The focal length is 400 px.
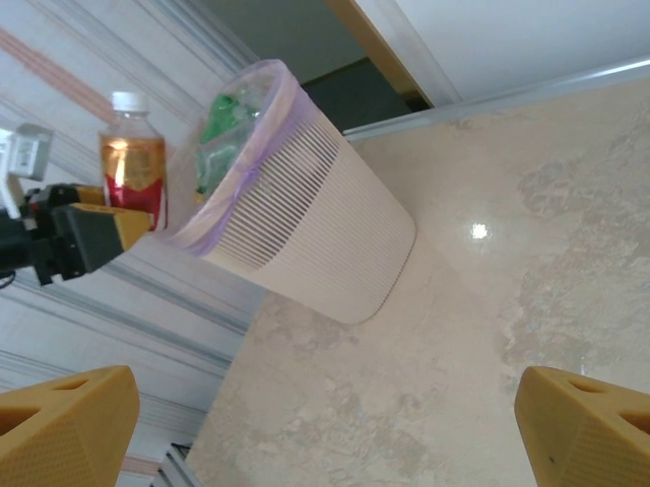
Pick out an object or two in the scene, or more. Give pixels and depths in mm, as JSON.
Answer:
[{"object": "pale pink ribbed bin", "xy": [305, 233], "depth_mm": 454}, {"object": "held bottle", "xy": [132, 167], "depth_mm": 371}]

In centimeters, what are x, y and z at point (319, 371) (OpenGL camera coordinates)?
(-0.5, -19.5, -59.6)

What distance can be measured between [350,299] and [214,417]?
37.5cm

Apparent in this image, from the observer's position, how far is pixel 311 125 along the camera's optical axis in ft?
1.46

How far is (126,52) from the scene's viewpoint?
0.69 m

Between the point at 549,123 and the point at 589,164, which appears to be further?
the point at 549,123

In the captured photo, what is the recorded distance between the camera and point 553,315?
413mm

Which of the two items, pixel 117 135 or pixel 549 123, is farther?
pixel 549 123

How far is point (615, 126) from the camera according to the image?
469 mm

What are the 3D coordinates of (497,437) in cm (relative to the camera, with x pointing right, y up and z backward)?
(17.2, -19.4, -39.1)

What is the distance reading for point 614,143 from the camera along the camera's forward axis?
459 millimetres

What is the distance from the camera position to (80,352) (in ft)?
2.18

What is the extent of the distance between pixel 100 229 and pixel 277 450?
0.41m

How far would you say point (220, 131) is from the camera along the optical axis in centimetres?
55.6

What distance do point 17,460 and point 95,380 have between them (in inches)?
0.87

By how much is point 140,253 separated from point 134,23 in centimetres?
40.2

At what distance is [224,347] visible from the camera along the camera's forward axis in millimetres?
828

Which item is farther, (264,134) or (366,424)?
(366,424)
